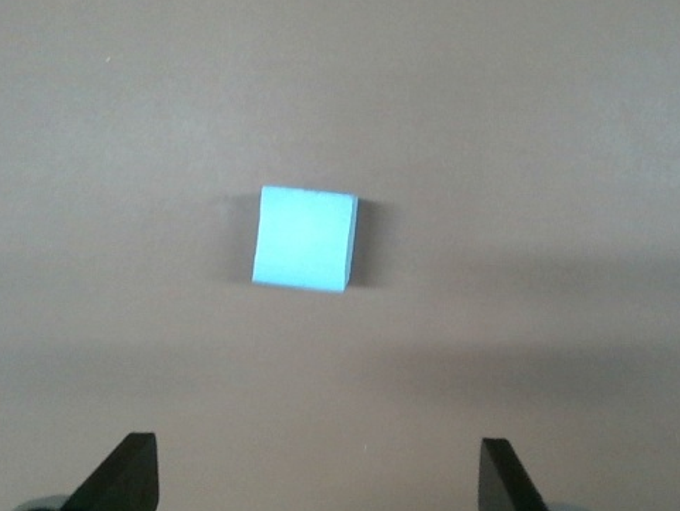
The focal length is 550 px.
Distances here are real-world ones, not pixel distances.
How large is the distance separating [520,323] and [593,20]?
0.715ft

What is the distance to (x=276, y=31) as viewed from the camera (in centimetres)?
39.2

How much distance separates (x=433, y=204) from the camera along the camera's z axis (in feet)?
1.291

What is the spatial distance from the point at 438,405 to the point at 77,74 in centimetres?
36.1

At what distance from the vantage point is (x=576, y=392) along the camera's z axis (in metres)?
0.396

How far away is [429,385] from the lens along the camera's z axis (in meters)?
0.403

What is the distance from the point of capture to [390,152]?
1.290ft

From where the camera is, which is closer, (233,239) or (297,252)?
(297,252)

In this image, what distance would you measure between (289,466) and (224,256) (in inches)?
6.55

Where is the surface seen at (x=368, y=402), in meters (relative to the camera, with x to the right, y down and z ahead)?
(0.021, 0.110, 0.408)

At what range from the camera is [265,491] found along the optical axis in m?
0.419

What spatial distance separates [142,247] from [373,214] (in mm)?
174

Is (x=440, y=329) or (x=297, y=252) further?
(x=440, y=329)

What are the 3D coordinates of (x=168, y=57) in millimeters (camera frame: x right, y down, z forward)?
(-123, -143, 399)

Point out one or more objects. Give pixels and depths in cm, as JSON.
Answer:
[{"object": "blue block", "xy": [304, 239], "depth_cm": 34.6}]

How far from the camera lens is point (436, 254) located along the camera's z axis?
1.299ft

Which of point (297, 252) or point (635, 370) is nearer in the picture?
point (297, 252)

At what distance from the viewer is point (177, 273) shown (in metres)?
0.411
